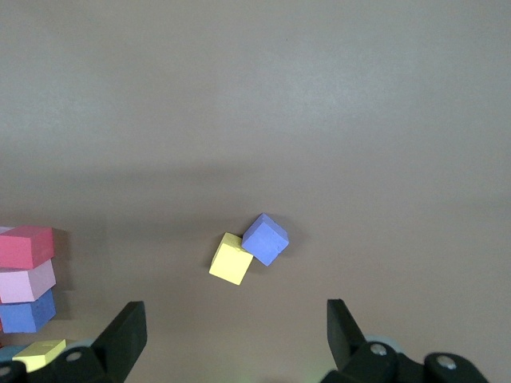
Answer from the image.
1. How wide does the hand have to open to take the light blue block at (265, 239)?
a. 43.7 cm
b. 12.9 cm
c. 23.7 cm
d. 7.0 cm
d. 7.0 cm
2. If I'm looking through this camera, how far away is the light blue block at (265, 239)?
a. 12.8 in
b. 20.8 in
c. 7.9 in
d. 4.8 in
b. 20.8 in
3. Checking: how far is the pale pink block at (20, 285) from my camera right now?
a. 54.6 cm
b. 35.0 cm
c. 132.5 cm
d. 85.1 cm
a. 54.6 cm
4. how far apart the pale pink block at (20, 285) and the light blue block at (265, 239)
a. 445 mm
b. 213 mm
a. 445 mm
